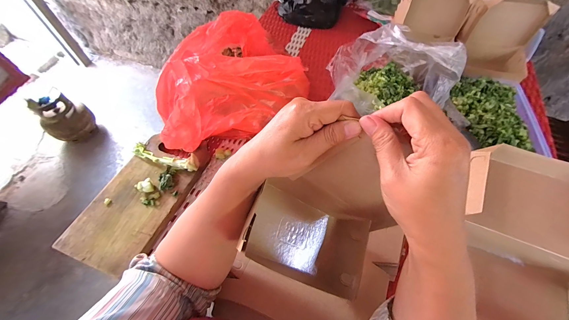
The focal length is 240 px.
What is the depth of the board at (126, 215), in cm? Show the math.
Endpoints: (205, 141), (91, 267)
Actual size ≈ 31.5 cm
Size in pixels = √((205 − 91)² + (267 − 141)²) = 170 px
Depth = focal length × actual size ÷ size in pixels = 240 × 31.5 ÷ 170 = 44.5 cm
